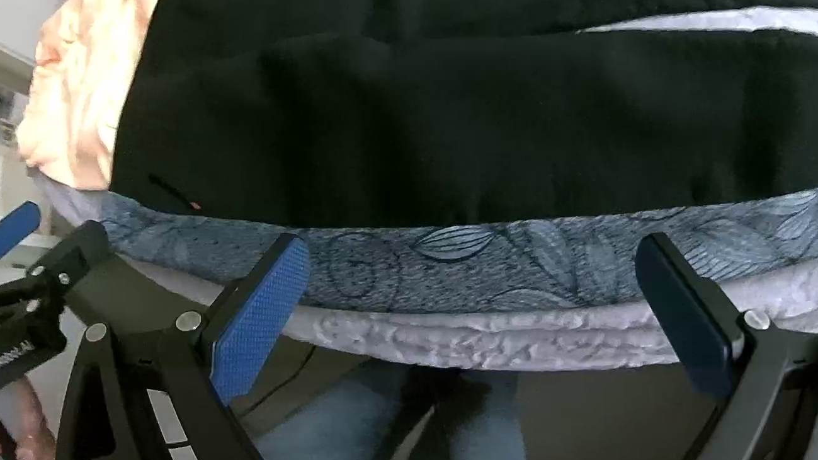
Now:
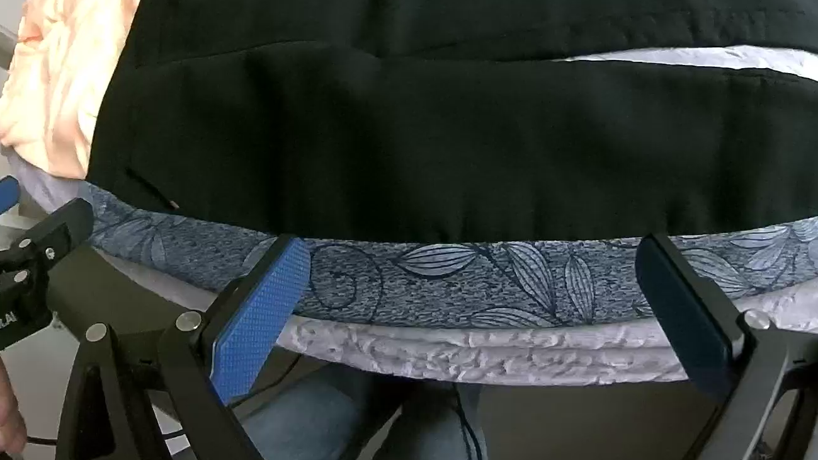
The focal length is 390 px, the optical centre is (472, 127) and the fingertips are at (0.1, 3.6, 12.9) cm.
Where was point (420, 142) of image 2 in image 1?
[434, 124]
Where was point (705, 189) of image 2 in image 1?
[729, 157]
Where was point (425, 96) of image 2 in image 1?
[436, 77]
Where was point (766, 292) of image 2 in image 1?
[798, 262]
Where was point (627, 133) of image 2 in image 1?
[645, 103]
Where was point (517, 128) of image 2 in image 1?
[531, 103]
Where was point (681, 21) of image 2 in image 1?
out of view
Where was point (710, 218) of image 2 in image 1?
[735, 186]
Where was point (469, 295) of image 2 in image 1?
[489, 277]
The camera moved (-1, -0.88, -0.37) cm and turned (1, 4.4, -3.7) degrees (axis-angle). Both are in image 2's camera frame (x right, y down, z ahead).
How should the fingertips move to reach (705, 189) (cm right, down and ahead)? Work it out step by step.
Same point in image 1: (729, 157)
Lens distortion: too large to triangulate
Depth by eye ≈ 22.4 cm
Right of the camera ≈ 15.6 cm
Down from the camera ≈ 4.2 cm
From the fingertips = (right, down, depth) − fingertips = (15.6, 4.2, 22.4) − (0.1, 3.6, 12.9) = (15.5, 0.6, 9.5) cm
Is that point where the fingertips would close? no
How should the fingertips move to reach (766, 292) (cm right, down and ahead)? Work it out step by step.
Same point in image 1: (798, 262)
Lens distortion: too large to triangulate
Depth by eye ≈ 20.3 cm
Right of the camera ≈ 21.3 cm
Down from the camera ≈ 11.9 cm
From the fingertips = (right, down, depth) − fingertips = (21.3, 11.9, 20.3) − (0.1, 3.6, 12.9) = (21.2, 8.3, 7.4) cm
Is that point where the fingertips would close? no
